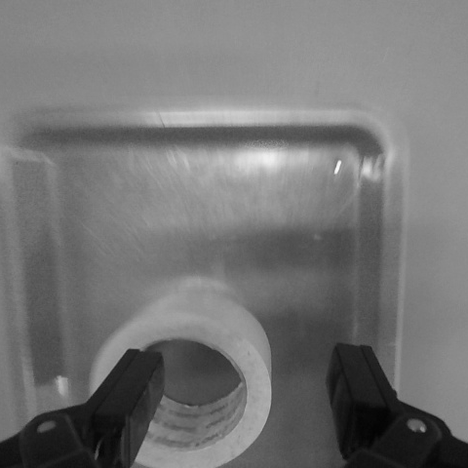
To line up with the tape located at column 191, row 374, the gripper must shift left.
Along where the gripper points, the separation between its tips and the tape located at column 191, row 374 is 113 millimeters.
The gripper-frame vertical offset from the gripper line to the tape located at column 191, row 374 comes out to 58 millimeters down.
